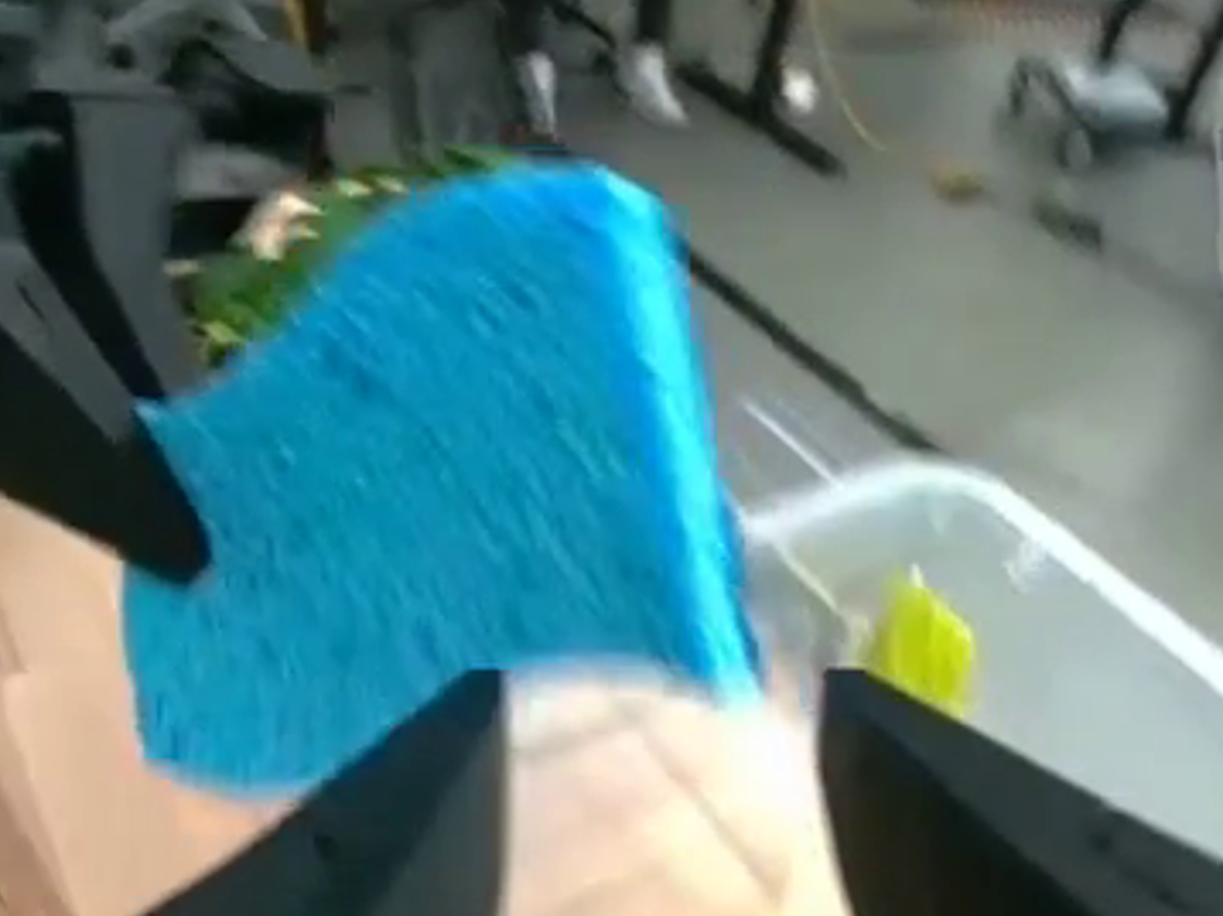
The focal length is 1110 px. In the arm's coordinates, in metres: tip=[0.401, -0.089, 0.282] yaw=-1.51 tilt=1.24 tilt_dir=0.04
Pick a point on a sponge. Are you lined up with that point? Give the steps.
Sponge: pixel (452, 490)
Spot straight below the gripper: below the picture
Error right in the picture ≈ -0.027 m
Error up in the picture ≈ 0.044 m
Picture right, in the arm's axes = (cos(yaw), sin(yaw)) = (cos(-1.51), sin(-1.51)) = (0.061, -0.998)
Picture up, in the arm's axes = (-sin(yaw), cos(yaw)) = (0.998, 0.061)
Move = error right × picture right + error up × picture up = -0.027 × (0.061, -0.998) + 0.044 × (0.998, 0.061) = (0.042, 0.030) m
Goal = tip + move = (0.401, -0.089) + (0.042, 0.030) = (0.443, -0.059) m
Distance to move = √(0.042² + 0.030²) = 0.052 m
Lined up (within 0.02 m)? 0.052 ≥ 0.02, so no
